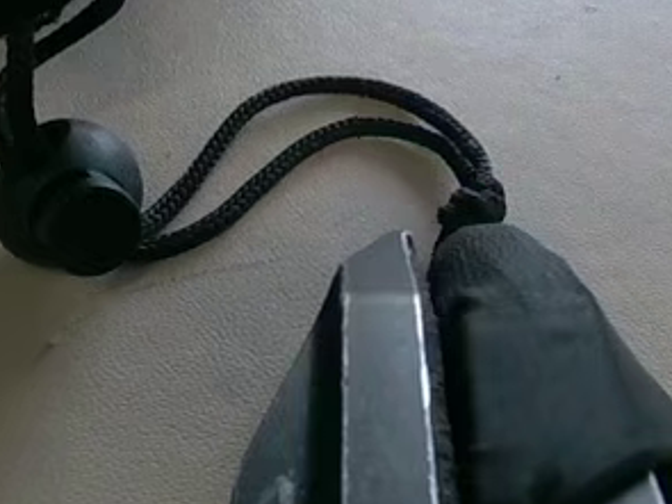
> How far is the point at (x=397, y=30) from me, looking through this camera?
Approx. 0.133 meters.
> The point at (x=69, y=151) and the point at (x=383, y=377): which of them is farther from the lens?
The point at (x=69, y=151).
> the depth at the point at (x=470, y=172)?
Approx. 0.115 meters.
> The point at (x=668, y=10) vs the point at (x=404, y=345), which is nearer the lens?
The point at (x=404, y=345).
> At what distance from the camera does the point at (x=235, y=94) appear?
Approx. 0.122 meters.
